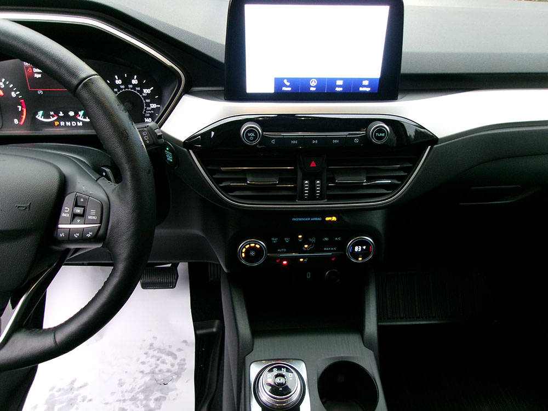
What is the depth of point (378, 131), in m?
0.56
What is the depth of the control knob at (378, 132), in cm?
56.5
